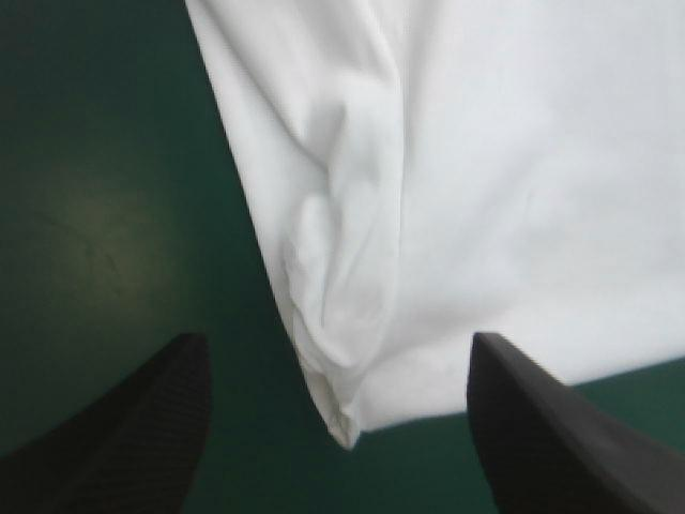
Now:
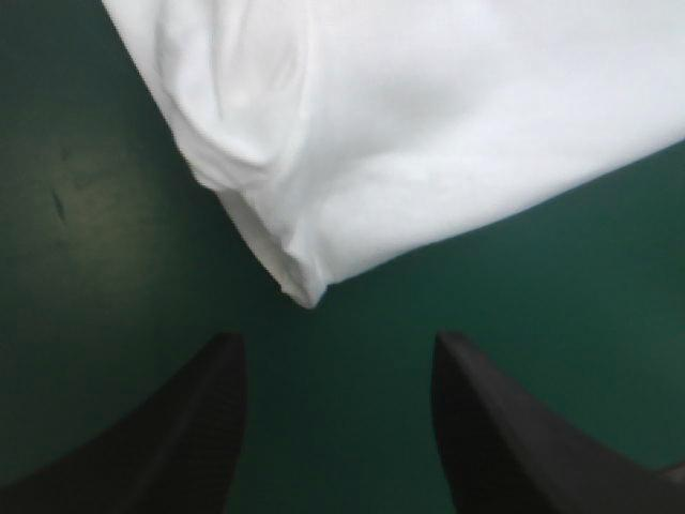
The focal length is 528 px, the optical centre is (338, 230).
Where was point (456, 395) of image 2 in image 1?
on the gripper
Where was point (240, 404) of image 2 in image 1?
on the gripper
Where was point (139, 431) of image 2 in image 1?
on the gripper
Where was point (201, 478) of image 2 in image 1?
on the gripper
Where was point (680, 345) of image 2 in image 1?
out of view
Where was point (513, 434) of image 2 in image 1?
on the gripper
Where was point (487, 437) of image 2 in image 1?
on the gripper
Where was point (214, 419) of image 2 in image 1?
on the gripper
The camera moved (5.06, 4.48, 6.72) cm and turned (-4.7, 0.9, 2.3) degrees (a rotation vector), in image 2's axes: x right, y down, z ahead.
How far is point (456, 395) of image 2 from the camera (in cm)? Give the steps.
Same point in image 1: it moves with the camera, so can't triangulate
Estimated depth: about 10.0 cm
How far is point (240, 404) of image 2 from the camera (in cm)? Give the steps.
Same point in image 1: it moves with the camera, so can't triangulate
Estimated depth: about 11.2 cm
